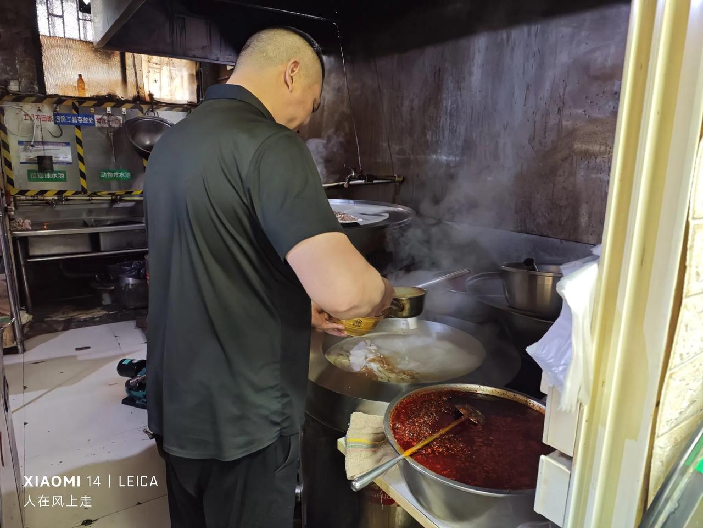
the metal cooking pot at [532, 288] width: 0.20 m
the metal cooking pot at [532, 288] observed depth: 1.69 m
point-to-point distance the metal cooking pot at [532, 288]–the wooden handled ladle at [419, 445]: 0.69 m
the wooden handled ladle at [419, 445] depth from viewpoint: 1.20 m
